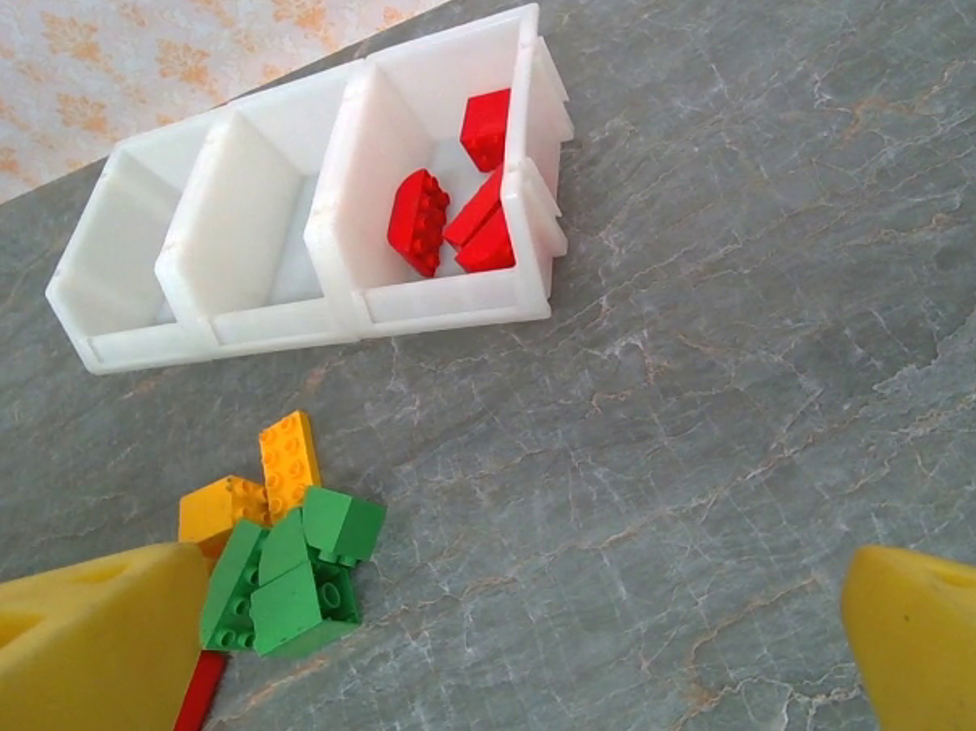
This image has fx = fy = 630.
Estimate the sideways and vertical offset of the small green brick at (224, 629) from the gripper's line of sight. Answer in centimetres. Round it. Answer in a sentence. -> For the TCP to aim directly at the small green brick at (224, 629), the required in-plane correction is 15 centimetres left and 20 centimetres down.
Left/right offset of the red studded plastic brick at (418, 209) with respect to the end effector, in centimetres? Round it. Answer in a sentence. -> The side offset from the fingertips to the red studded plastic brick at (418, 209) works out to 7 centimetres left.
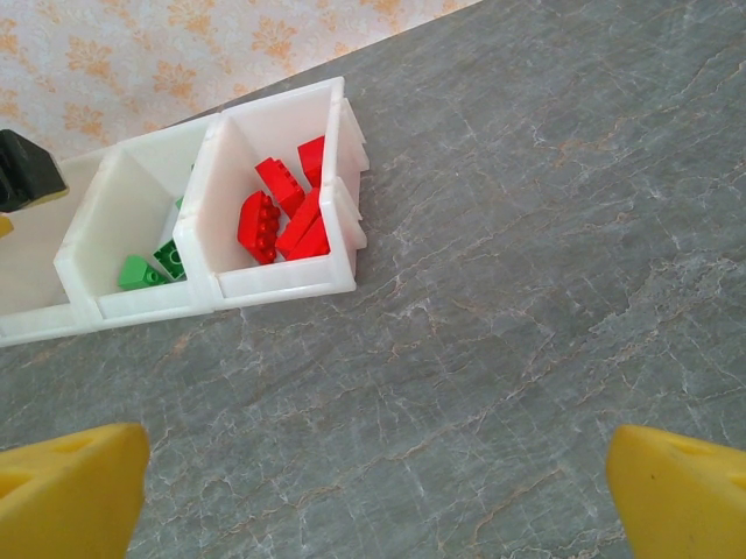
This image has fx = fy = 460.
Left/right offset of the red lego at (260, 216) with respect to the end effector, in centimetres? Round it. Answer in a sentence. -> The side offset from the fingertips to the red lego at (260, 216) works out to 10 centimetres left.
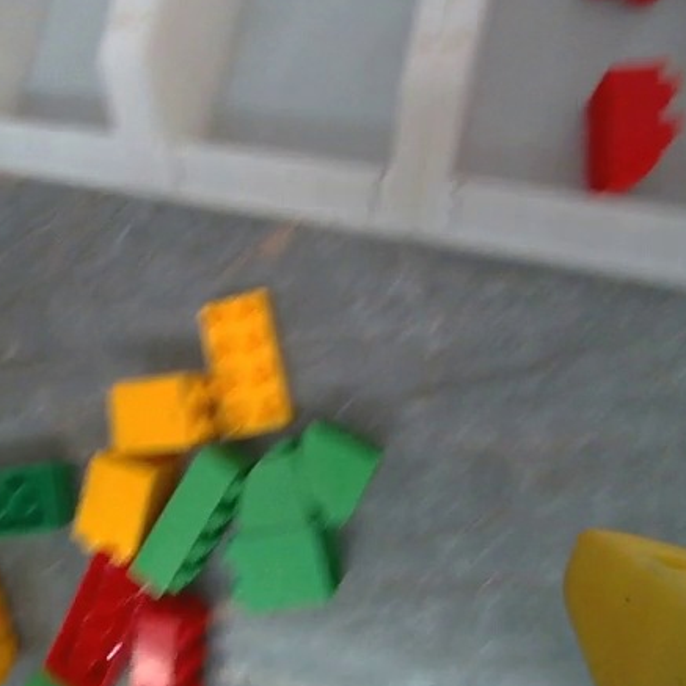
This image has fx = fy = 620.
Left/right offset of the small green brick at (190, 528) with respect to the end effector, in centimetres? Round it. Answer in a sentence. -> The side offset from the fingertips to the small green brick at (190, 528) works out to 3 centimetres left.
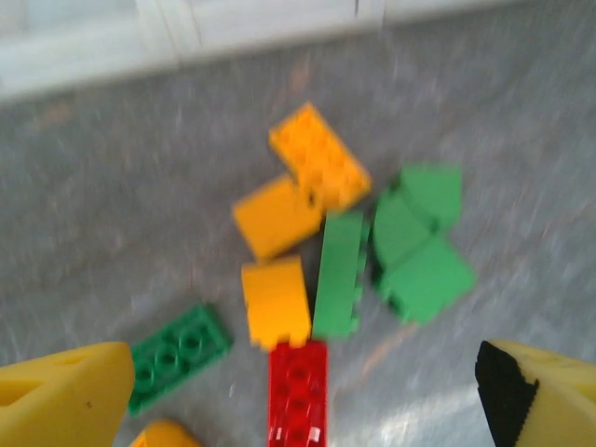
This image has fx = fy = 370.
Left/right offset of the small green brick at (193, 340) with respect to the end effector, in centimetres? Round it. Answer in a sentence. -> The side offset from the fingertips to the small green brick at (193, 340) works out to 6 centimetres left.
